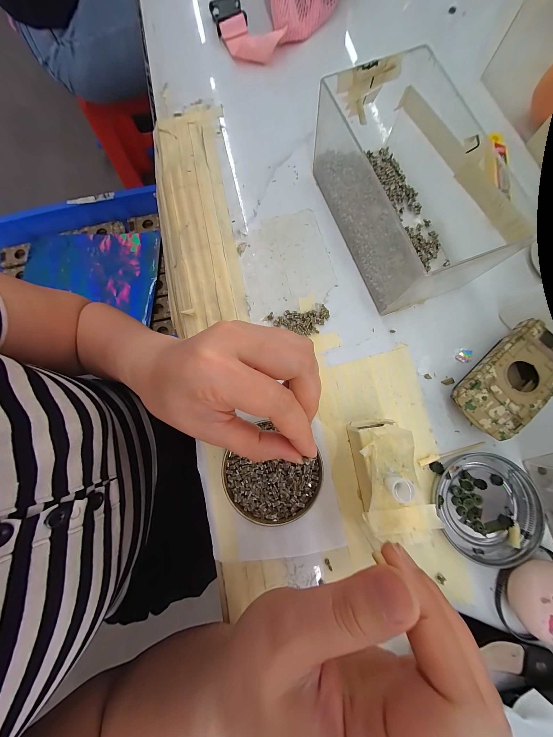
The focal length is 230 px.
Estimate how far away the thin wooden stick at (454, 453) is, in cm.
19.4
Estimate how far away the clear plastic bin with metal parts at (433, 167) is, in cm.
20.2
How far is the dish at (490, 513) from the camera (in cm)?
18.4
